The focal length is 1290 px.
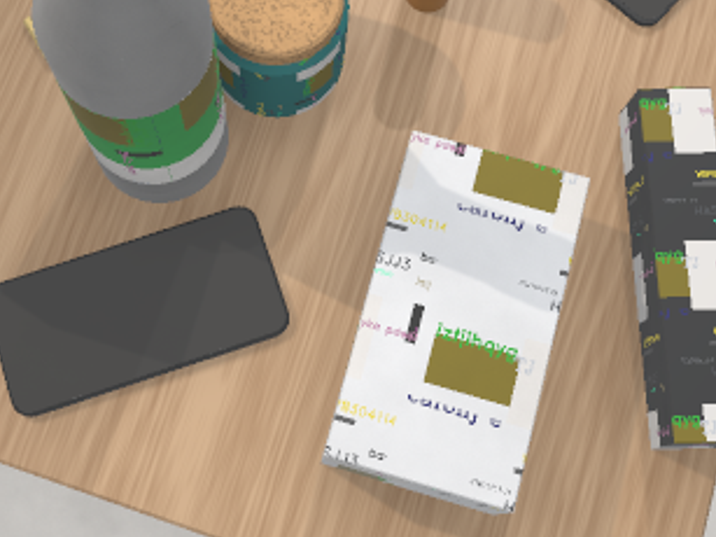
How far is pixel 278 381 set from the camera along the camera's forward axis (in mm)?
695

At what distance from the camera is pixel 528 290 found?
644mm

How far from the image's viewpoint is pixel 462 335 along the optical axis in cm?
63.8

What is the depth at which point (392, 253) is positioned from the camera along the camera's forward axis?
25.37 inches

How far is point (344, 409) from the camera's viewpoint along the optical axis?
0.63 meters

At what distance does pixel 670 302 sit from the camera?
2.192 feet

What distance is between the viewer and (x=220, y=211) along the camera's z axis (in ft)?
2.31

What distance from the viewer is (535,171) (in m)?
0.66

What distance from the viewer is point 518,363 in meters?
0.64
